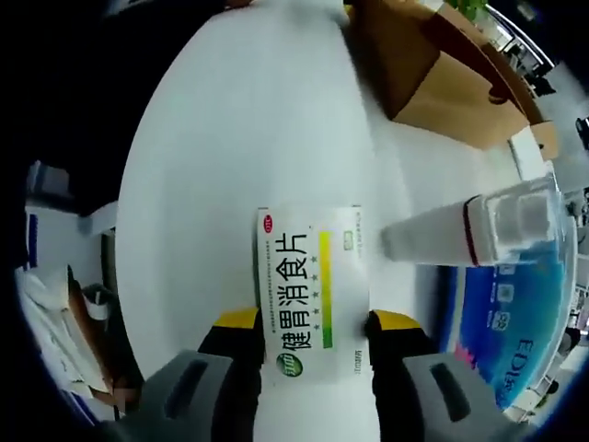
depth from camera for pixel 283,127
About 5.9 inches from the camera.
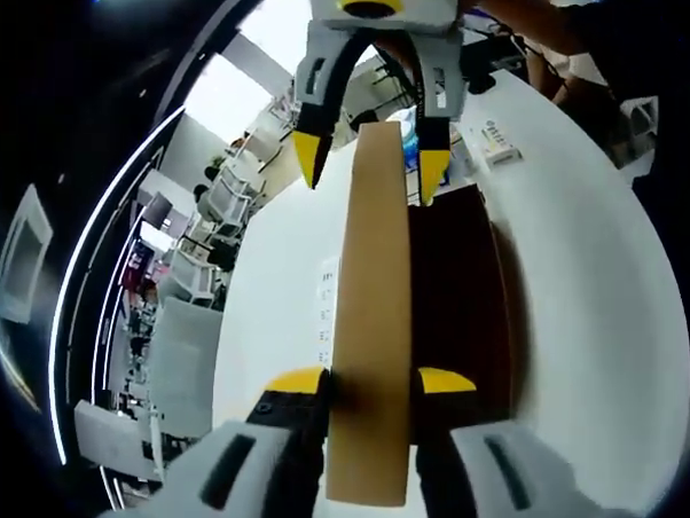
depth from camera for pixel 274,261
About 28.0 inches from the camera.
